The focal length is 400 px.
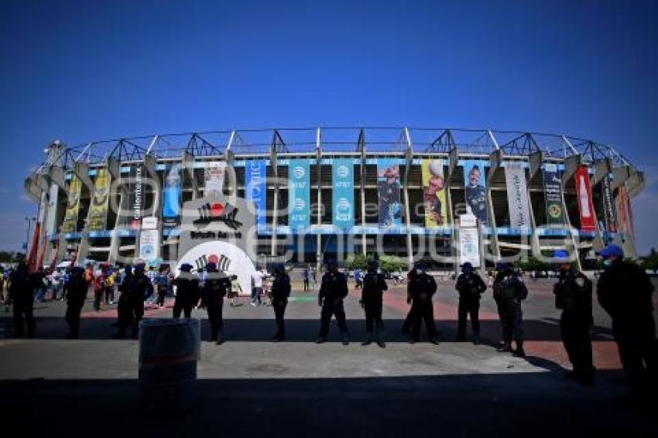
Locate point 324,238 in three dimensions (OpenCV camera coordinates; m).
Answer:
(-0.71, 3.27, 65.62)

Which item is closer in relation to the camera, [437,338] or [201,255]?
[437,338]

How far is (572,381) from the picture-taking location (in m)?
5.75

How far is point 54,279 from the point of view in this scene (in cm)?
2492

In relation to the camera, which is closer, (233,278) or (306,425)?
(306,425)

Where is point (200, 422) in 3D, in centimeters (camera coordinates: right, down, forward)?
(-134, 211, 411)

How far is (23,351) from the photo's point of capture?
787 cm

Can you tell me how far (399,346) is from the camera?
8711 millimetres

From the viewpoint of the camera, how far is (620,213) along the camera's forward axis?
2447 inches

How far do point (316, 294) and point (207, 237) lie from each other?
30.5ft

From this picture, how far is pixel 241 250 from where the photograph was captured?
2091 cm

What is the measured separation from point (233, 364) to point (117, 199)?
65089 mm

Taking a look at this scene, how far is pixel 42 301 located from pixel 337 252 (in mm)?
44732

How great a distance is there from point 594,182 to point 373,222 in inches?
1293

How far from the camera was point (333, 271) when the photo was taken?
9312 mm

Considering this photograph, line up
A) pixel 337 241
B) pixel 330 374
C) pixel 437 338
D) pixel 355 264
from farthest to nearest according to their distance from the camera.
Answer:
pixel 337 241, pixel 355 264, pixel 437 338, pixel 330 374

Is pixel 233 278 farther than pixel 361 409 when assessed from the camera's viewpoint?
Yes

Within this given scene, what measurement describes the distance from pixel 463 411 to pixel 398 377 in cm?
169

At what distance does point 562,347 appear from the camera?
8.34 metres

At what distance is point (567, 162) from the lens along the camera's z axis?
54906 mm

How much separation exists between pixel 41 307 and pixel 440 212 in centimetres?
4284

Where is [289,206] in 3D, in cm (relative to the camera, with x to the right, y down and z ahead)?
(-503, -164, 5094)

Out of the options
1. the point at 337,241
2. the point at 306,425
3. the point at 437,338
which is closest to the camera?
the point at 306,425
